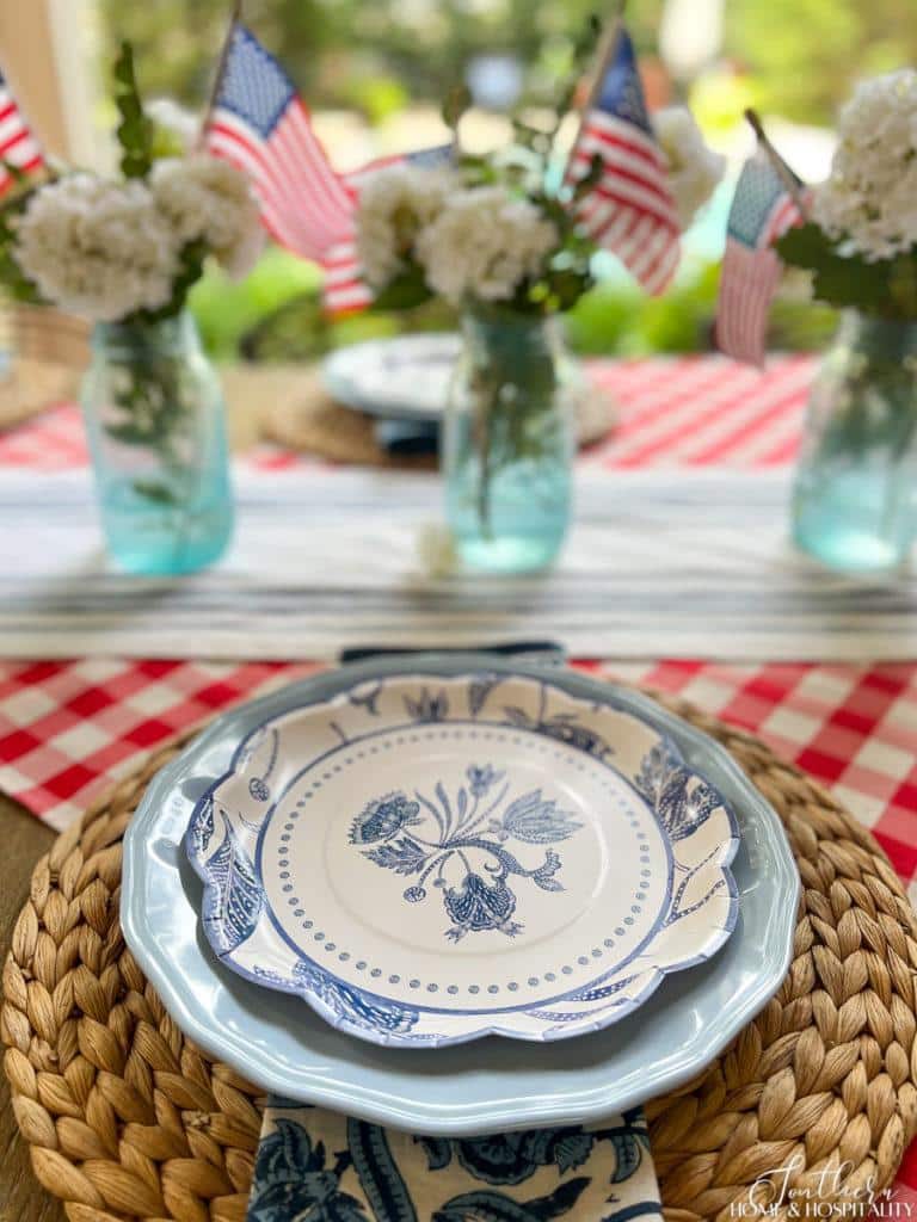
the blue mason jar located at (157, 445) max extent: 6 inches
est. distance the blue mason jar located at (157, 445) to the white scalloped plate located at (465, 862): 16 inches
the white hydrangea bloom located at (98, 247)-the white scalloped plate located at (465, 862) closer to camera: the white scalloped plate
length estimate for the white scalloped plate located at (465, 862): 10 inches
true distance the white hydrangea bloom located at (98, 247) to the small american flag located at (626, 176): 12 inches
